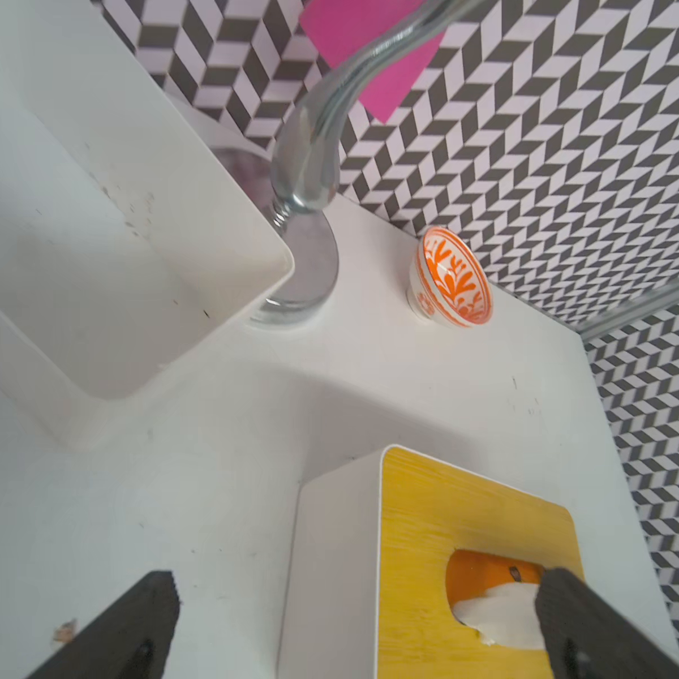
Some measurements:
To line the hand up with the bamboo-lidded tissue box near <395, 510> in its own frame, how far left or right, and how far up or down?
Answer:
Right: 30 millimetres, down: 74 millimetres
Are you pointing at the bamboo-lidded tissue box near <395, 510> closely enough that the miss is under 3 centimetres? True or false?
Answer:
False
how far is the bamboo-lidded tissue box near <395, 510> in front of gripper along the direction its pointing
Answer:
Approx. 92 millimetres
